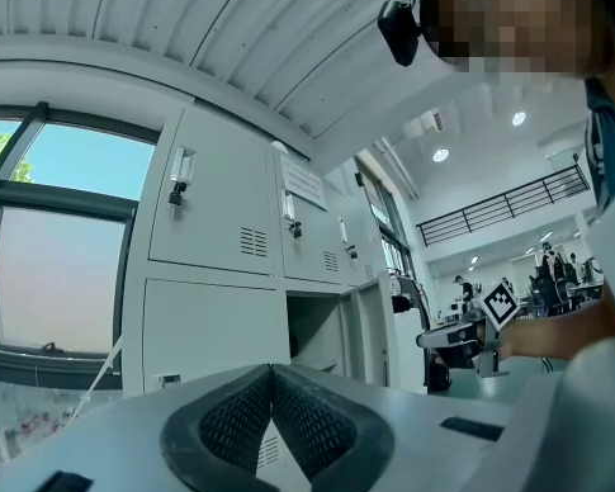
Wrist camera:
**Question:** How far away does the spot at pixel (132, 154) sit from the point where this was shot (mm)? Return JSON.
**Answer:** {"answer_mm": 921}

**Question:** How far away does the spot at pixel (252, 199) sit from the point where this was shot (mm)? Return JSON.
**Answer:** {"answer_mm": 460}

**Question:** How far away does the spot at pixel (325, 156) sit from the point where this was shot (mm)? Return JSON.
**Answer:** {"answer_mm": 1843}

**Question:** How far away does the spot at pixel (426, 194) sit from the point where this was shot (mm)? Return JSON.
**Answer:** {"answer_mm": 6587}

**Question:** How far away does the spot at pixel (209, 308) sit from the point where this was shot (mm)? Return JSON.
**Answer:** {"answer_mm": 287}

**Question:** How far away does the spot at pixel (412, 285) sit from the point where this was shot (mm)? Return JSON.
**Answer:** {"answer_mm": 2394}

